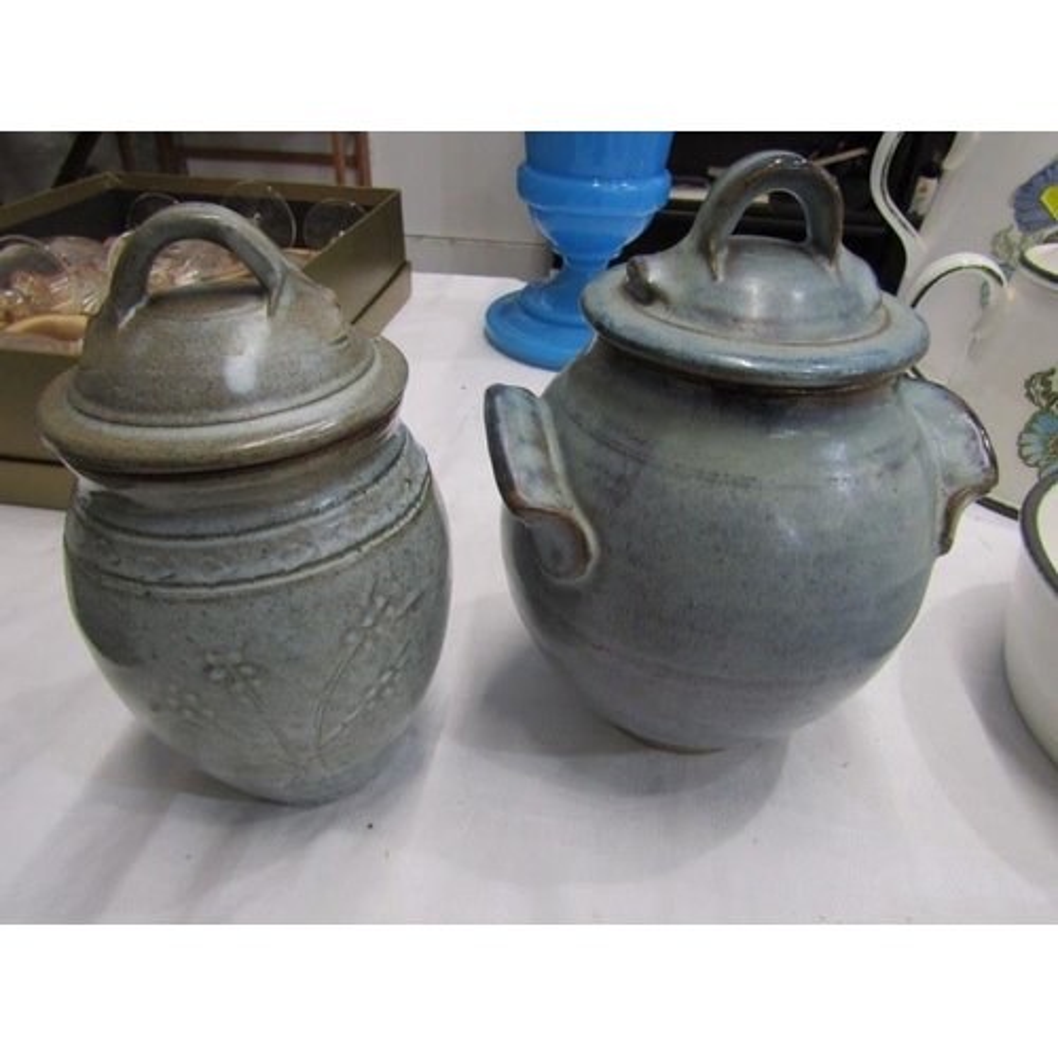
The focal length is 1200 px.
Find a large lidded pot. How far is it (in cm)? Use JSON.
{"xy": [735, 479], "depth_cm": 41.9}
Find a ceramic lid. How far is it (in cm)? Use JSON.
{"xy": [214, 365], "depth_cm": 39.5}
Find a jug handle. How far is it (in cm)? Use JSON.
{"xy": [536, 481], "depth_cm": 43.7}
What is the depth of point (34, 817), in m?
0.475
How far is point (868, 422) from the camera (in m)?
0.427
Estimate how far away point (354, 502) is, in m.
0.418
